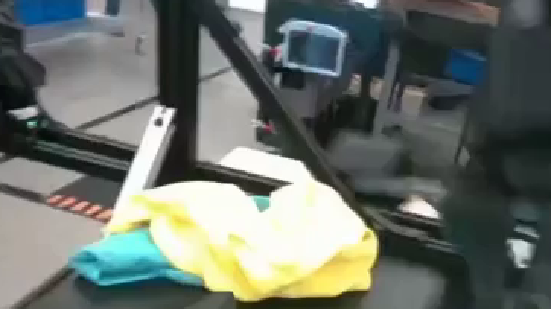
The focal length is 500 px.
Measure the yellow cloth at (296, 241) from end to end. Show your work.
Real size ≈ 20.1 cm
Opposite edges: (154, 241), (376, 241)
Apparent size = 376 − 154 = 222 px
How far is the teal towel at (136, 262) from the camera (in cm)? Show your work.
Real size ≈ 4.4 cm
Opposite edges: (136, 232), (136, 280)
Apparent size = 280 − 232 = 48 px
Distance = focal length × real size ÷ apparent size = 500 × 4.4 ÷ 48 = 45.8 cm
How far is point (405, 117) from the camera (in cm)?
272.0
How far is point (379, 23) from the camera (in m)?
2.306
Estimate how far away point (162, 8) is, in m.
0.479
